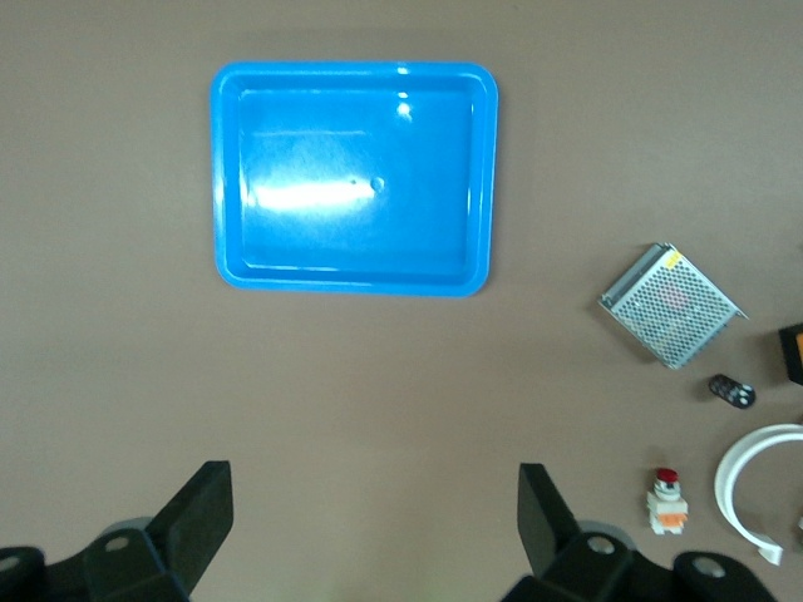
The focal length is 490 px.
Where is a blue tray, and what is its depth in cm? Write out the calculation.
Location: (353, 168)
Edges: (213, 179), (492, 179)
Apparent size = 492 - 213 = 279 px
Real size ≈ 33.2 cm
Distance from the camera = focal length × real size / apparent size = 490 × 33.2 / 279 = 58.3 cm
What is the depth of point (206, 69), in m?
0.586
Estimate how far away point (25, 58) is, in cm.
59.7
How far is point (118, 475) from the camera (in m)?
0.685
